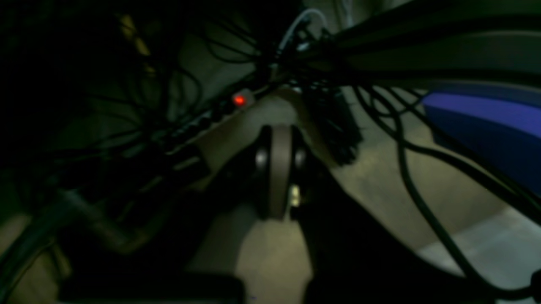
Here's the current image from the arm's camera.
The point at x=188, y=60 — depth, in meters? 0.245 m.
